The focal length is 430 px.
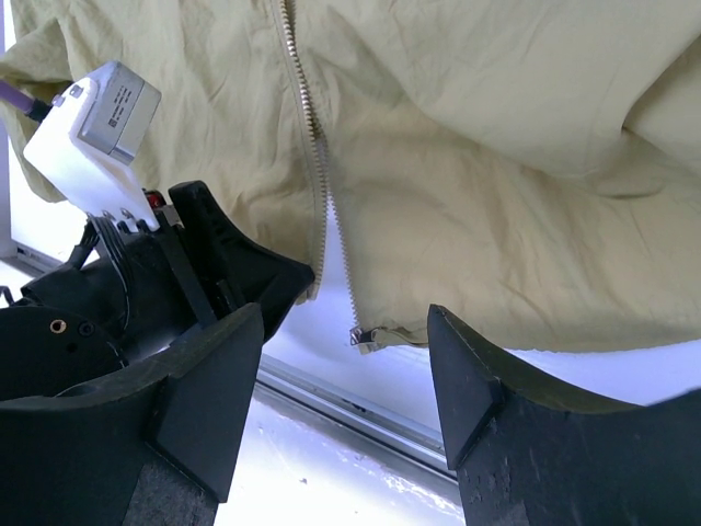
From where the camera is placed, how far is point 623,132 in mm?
159

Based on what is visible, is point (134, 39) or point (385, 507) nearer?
point (385, 507)

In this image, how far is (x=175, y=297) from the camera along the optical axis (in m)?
0.217

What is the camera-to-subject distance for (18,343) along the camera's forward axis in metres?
0.166

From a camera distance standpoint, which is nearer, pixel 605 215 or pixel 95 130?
pixel 95 130

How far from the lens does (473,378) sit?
88mm

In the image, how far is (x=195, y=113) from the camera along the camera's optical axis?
0.362 m

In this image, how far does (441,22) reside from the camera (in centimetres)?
20.6

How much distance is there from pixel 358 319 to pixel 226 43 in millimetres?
236

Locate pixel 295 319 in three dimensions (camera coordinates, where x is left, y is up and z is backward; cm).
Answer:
(5.0, -4.5, -32.8)

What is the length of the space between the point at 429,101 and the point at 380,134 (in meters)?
0.056

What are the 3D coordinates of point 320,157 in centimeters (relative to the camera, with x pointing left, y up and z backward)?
(2.8, 7.1, -29.7)

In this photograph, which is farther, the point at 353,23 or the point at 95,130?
the point at 353,23

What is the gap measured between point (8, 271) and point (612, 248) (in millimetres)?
748

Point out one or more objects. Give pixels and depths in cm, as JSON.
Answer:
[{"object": "metal zipper slider", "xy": [364, 334], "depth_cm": 28.8}]

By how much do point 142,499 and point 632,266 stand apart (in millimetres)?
213

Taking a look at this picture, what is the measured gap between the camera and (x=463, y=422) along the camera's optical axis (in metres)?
0.097

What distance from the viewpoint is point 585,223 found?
0.211m
